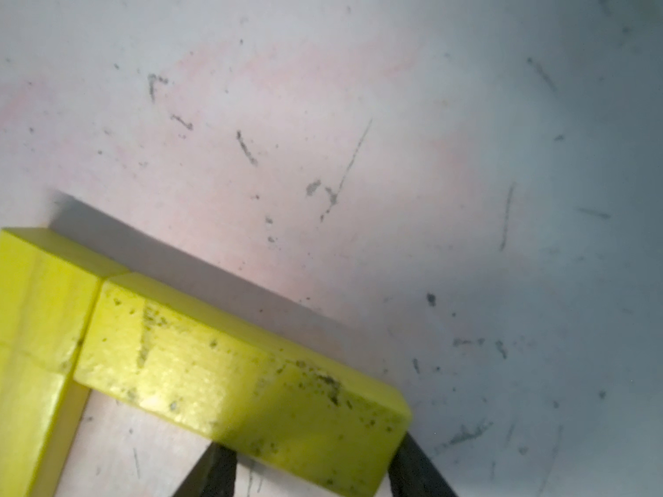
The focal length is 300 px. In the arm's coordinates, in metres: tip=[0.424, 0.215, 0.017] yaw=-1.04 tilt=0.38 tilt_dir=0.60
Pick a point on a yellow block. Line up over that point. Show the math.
Yellow block: pixel (242, 387)
Where the gripper would land: (304, 441)
Error right in the image ≈ -0.016 m
Error up in the image ≈ 0.021 m
Image right, in the arm's axes = (cos(yaw), sin(yaw)) = (cos(-1.04), sin(-1.04)) = (0.506, -0.862)
Image up, in the arm's axes = (-sin(yaw), cos(yaw)) = (0.862, 0.506)
Move = error right * image right + error up * image up = -0.016 * (0.506, -0.862) + 0.021 * (0.862, 0.506) = (0.010, 0.024) m
New position = tip + move = (0.424, 0.215) + (0.010, 0.024) = (0.434, 0.239) m
Distance to move = sqrt(0.010^2 + 0.024^2) = 0.026 m
Lined up to begin with (within 0.02 m)? 0.026 >= 0.02, so no
